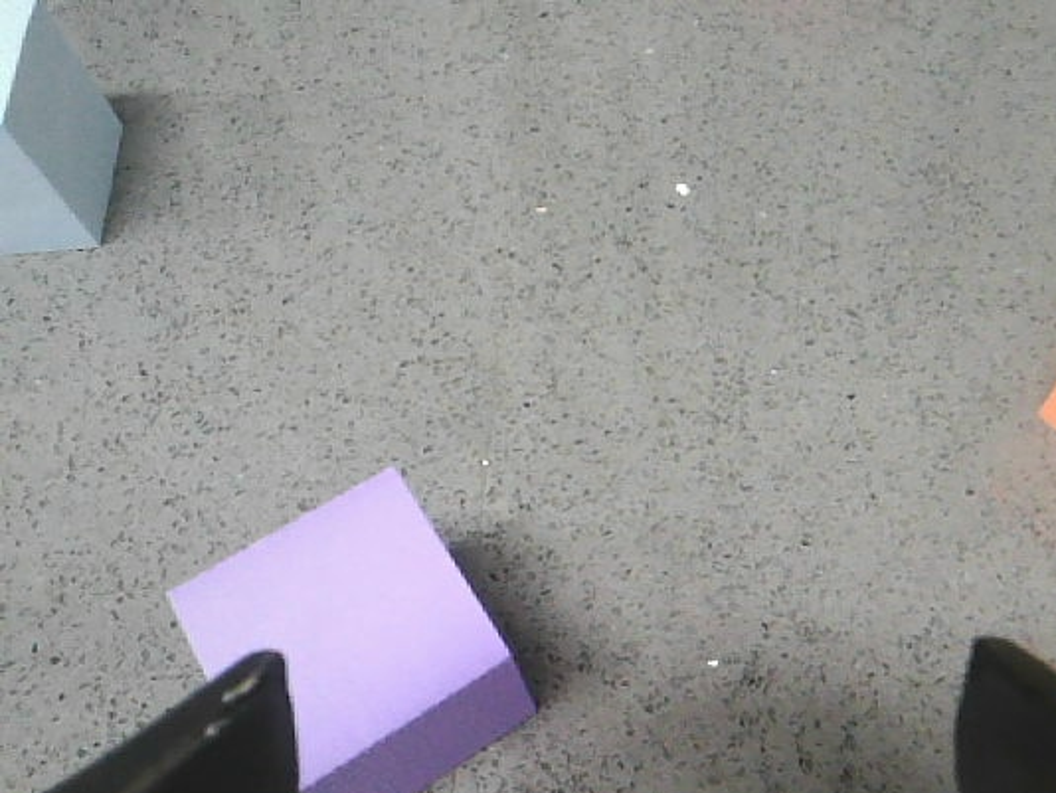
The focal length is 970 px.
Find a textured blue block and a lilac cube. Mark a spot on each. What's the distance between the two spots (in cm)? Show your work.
Textured blue block: at (60, 127), depth ≈ 33.6 cm
Lilac cube: at (406, 681), depth ≈ 22.4 cm
Difference in the image plane ≈ 21.7 cm
Depth difference = 33.6 - 22.4 = 11.2 cm
Total distance = sqrt(difference in the image plane^2 + depth difference^2) = sqrt(21.7^2 + 11.2^2) = 24.4 cm
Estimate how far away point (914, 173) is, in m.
0.37
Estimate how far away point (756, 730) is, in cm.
27.5
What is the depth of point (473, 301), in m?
0.34
